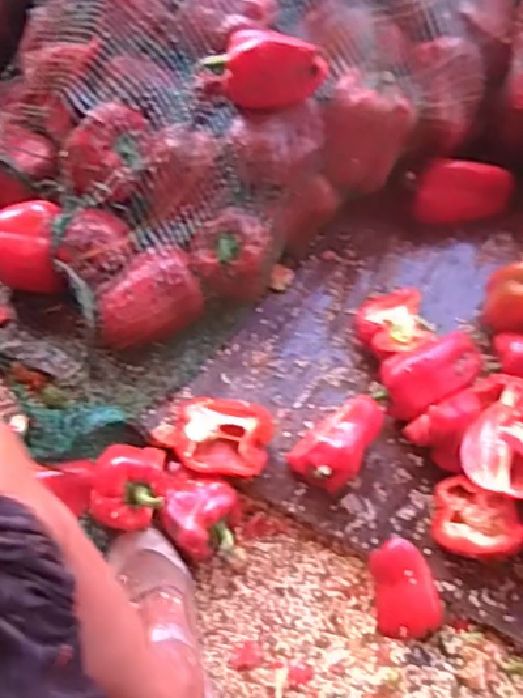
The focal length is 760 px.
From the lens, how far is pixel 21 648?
1.205 feet

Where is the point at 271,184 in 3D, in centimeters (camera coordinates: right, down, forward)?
(0.8, -17.6, 87.1)

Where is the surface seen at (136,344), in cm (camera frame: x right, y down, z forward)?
(-14.6, -0.1, 88.0)

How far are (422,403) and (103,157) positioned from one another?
0.441m

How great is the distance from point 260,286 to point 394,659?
17.02 inches

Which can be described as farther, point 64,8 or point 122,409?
point 64,8

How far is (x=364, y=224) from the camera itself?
999 millimetres

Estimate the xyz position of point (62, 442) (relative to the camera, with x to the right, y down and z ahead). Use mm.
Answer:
(-217, 104, 804)

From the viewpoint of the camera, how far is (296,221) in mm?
891

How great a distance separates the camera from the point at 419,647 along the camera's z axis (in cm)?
74.1

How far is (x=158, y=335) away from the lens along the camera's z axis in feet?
2.868

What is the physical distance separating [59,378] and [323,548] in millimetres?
359

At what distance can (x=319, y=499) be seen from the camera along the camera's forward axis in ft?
2.593

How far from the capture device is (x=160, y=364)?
0.886m

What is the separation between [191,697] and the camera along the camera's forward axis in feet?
2.064

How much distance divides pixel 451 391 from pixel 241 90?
1.279 feet

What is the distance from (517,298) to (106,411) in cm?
46.0

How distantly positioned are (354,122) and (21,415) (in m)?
0.496

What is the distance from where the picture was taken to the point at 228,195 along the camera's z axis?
857mm
